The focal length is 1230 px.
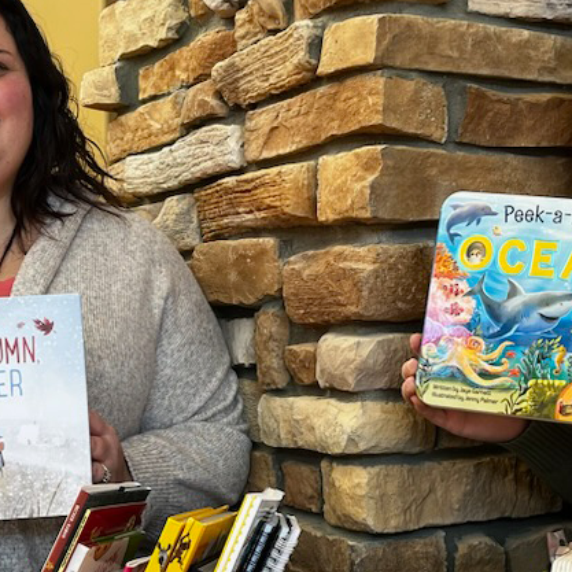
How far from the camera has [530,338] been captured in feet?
4.43

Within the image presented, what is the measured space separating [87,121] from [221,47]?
152cm

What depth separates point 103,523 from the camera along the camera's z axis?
4.49 feet

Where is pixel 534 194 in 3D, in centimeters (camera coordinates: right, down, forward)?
(34, -12, 167)

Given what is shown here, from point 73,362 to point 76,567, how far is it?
0.27 meters

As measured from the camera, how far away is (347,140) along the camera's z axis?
5.30 ft

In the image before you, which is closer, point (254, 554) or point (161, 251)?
point (254, 554)

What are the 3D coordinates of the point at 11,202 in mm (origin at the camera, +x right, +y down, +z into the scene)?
(-391, -117, 1801)

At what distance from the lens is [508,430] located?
1535 millimetres

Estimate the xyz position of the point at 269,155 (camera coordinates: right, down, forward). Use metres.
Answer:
(-0.02, -0.18, 1.80)

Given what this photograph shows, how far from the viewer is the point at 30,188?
1804 mm

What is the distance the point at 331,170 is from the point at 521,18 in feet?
1.04

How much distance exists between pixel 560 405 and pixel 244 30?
2.72 feet

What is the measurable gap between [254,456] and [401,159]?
57 centimetres

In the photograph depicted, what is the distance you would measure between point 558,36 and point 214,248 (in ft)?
2.04

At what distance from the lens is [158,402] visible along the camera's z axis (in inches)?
71.2

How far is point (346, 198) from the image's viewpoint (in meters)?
1.58

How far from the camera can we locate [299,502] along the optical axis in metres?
1.74

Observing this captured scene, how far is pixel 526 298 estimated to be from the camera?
1357 millimetres

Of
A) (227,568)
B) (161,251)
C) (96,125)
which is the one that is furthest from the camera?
(96,125)

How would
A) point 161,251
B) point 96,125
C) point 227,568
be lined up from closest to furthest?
point 227,568, point 161,251, point 96,125

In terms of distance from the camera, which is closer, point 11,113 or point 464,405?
point 464,405

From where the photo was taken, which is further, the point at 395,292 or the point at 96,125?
the point at 96,125
